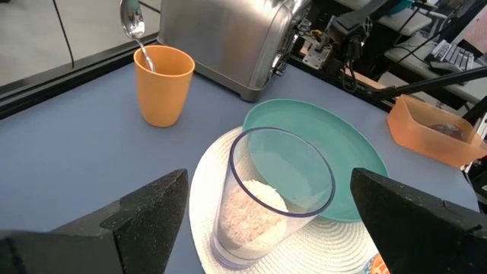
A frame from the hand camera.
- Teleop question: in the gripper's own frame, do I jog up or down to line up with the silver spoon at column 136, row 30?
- up
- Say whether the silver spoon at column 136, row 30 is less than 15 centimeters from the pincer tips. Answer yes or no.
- no
